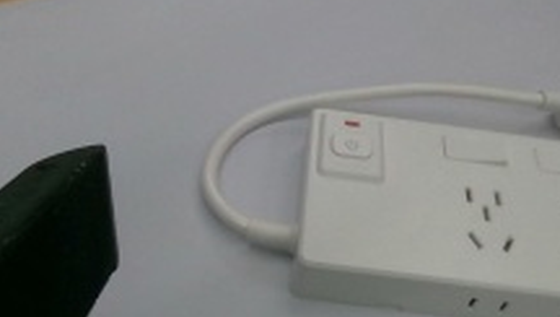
The photo places pixel (9, 68) at a depth of 30.2 cm.
Pixel (213, 102) sits 30.0 cm from the camera.
In the real scene, pixel (133, 240) and pixel (359, 172) are separated by 9.9 cm, point to point.
Looking through the camera, pixel (133, 240) is about 23.9 cm away.
The z-distance from the camera to pixel (473, 302) is 22.0 cm.
